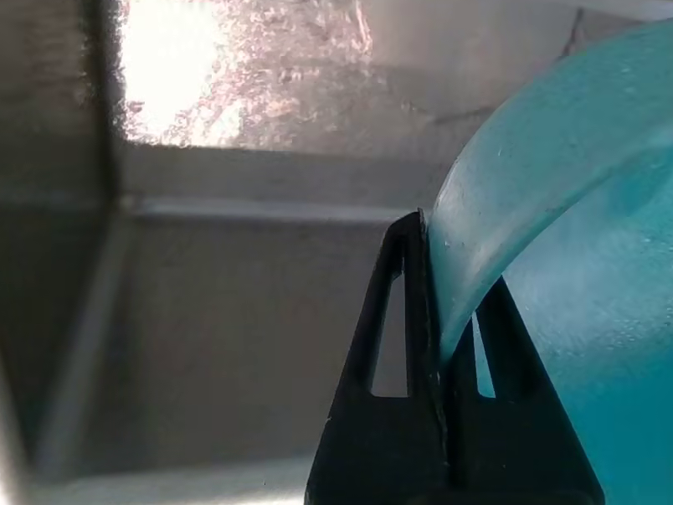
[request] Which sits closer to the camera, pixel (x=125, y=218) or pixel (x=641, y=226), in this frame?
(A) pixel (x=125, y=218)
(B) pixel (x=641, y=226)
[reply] (B) pixel (x=641, y=226)
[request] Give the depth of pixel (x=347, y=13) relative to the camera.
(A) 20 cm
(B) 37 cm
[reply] (B) 37 cm
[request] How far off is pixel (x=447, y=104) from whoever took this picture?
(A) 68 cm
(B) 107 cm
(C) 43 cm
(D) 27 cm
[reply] (C) 43 cm
